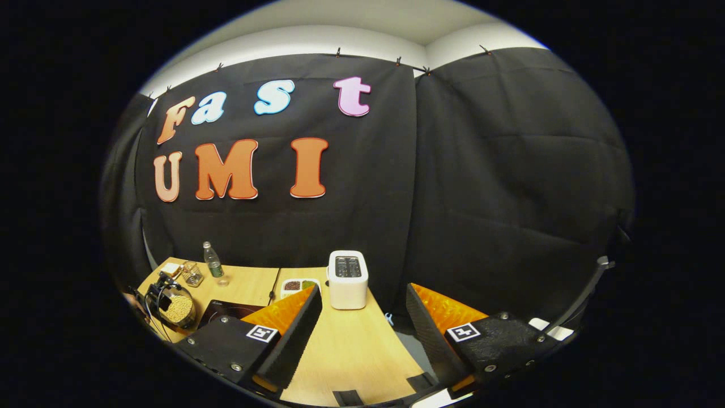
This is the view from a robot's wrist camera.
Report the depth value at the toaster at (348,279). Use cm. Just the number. 49.7
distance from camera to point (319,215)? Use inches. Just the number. 31.8
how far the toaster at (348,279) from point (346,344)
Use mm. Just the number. 228
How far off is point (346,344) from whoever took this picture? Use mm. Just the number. 352
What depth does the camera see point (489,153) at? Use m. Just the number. 0.542
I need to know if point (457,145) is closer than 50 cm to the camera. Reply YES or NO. NO.
